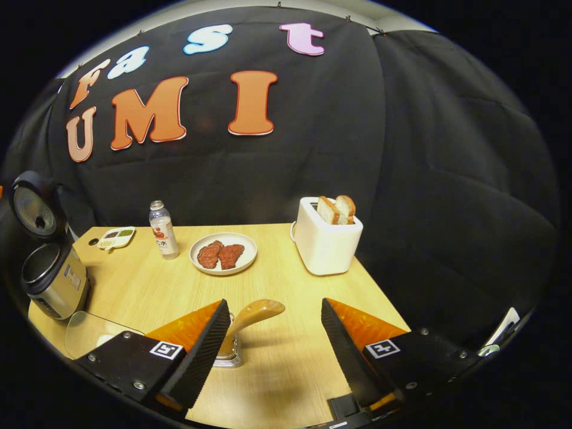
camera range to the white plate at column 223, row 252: 21.0 inches
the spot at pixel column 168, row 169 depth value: 24.3 inches
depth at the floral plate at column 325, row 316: floral plate not found
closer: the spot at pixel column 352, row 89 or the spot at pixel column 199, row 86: the spot at pixel column 199, row 86
